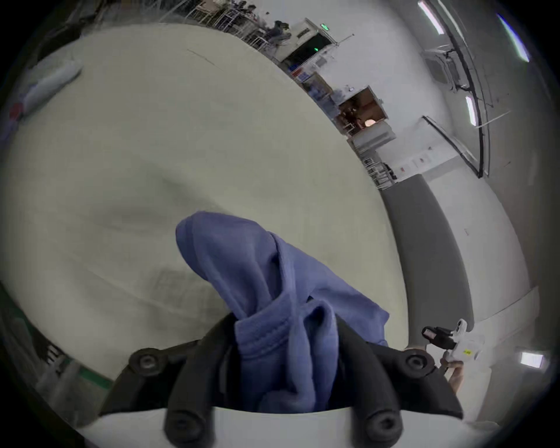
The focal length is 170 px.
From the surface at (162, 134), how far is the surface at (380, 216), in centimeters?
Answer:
123.4 cm
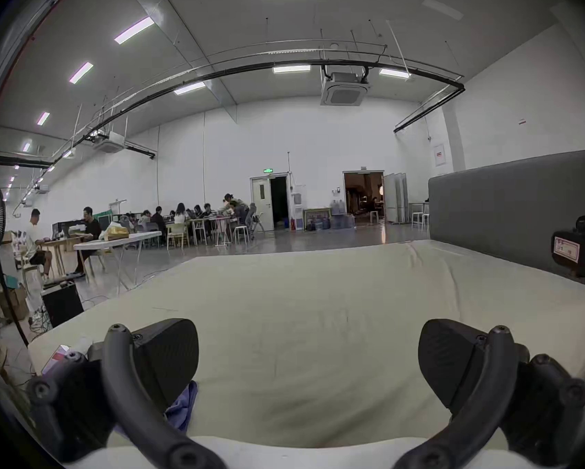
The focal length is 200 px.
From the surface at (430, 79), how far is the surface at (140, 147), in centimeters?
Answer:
1191.1 cm
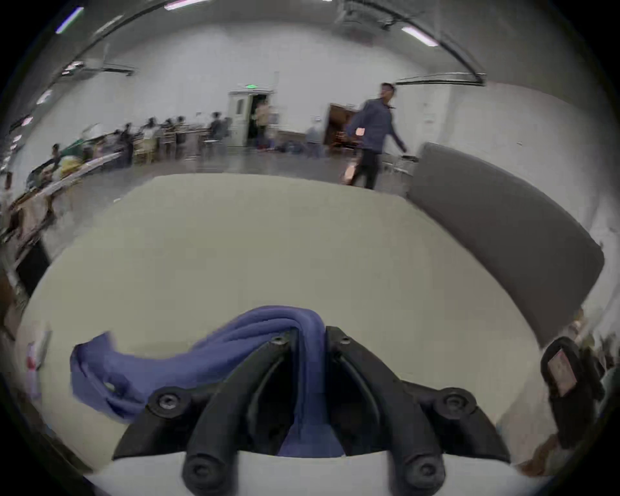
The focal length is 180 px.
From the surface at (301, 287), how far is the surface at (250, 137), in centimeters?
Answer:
707.7 cm
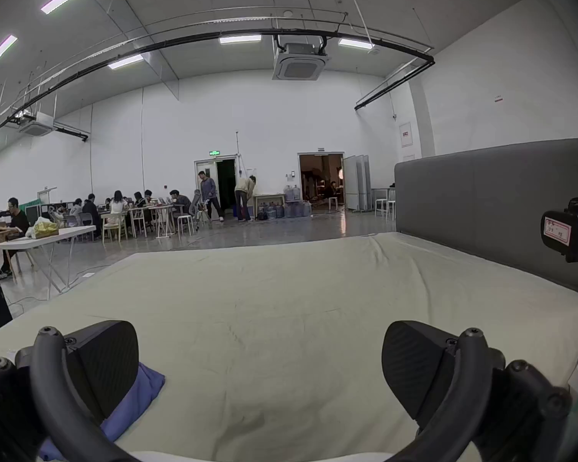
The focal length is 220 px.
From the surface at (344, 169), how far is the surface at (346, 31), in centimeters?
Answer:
445.4 cm
